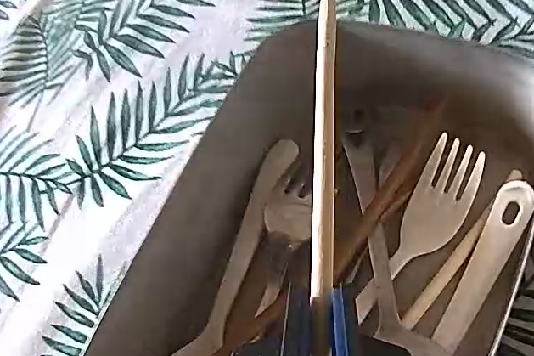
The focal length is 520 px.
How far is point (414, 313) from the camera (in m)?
0.189
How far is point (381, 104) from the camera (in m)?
0.227
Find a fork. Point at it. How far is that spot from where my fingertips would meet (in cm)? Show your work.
Where the fingertips would meet: at (324, 317), depth ≈ 12.9 cm
Fork: at (447, 188), depth ≈ 20.4 cm
Ahead = object depth − fingertip depth = 20.4 − 12.9 = 7.5 cm
Right of the fingertips ≈ 5.0 cm
Down from the fingertips ≈ -3.1 cm
Straight-line distance = √(ahead² + right² + down²) = √(7.5² + 5.0² + (-3.1)²) = 9.5 cm
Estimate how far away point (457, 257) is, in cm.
19.5
